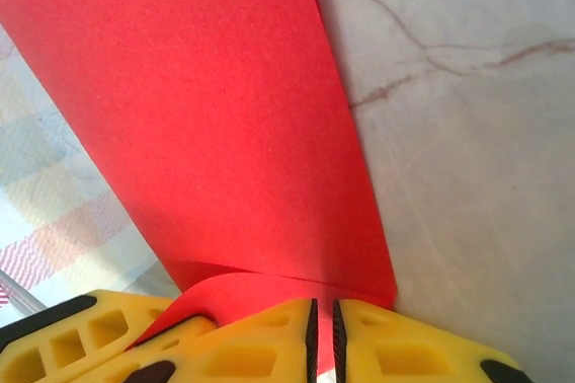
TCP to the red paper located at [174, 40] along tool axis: 13 mm
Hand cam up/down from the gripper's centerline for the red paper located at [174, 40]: Up
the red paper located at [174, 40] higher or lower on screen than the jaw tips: Higher
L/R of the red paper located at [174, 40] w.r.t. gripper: Left
